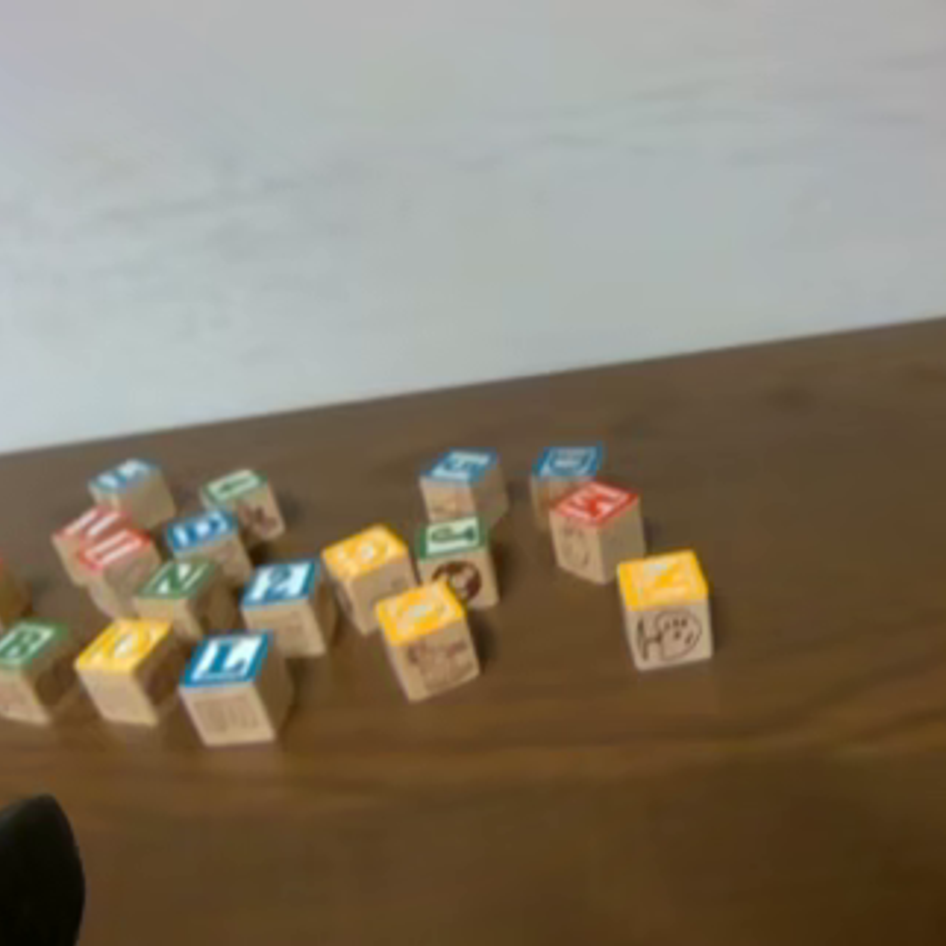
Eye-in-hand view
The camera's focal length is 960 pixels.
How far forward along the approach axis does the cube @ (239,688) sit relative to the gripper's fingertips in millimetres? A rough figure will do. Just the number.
218
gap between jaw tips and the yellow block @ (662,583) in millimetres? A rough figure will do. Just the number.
262
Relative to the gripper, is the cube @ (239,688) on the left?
Yes.
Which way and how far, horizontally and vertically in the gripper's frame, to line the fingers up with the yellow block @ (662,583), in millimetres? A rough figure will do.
43 to the right, then 95 down
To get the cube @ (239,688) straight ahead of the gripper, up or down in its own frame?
down
